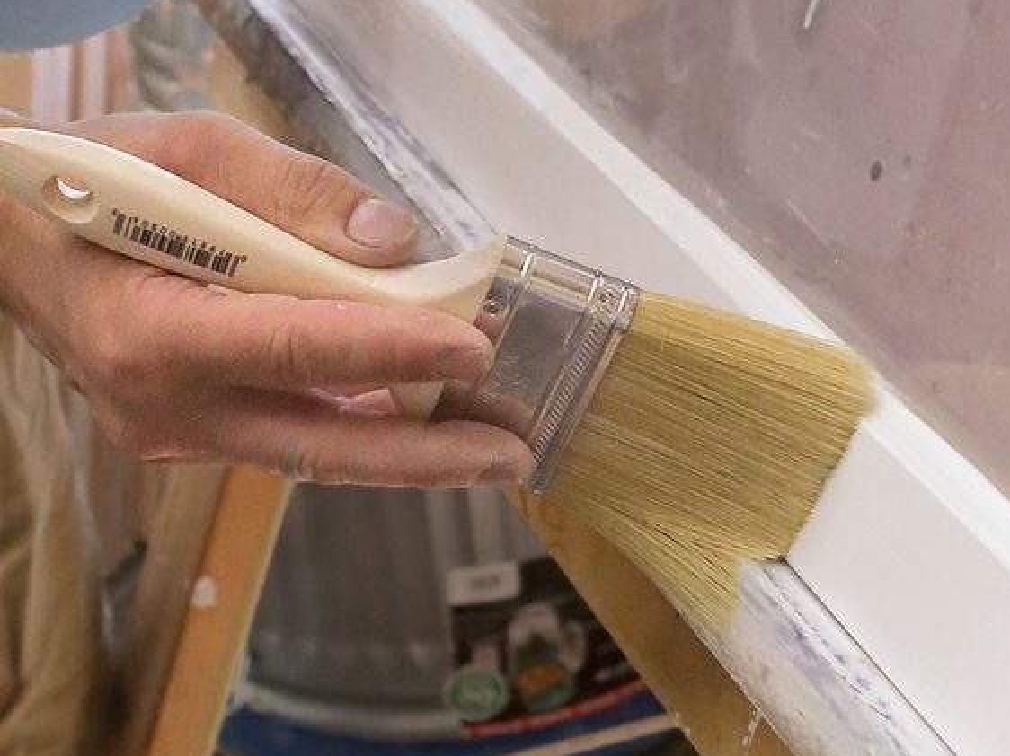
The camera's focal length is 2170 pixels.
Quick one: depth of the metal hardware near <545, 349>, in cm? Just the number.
57.4

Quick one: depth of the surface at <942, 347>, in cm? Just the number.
53.3

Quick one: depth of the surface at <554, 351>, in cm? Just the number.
57.5

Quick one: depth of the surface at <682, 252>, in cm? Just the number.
60.4

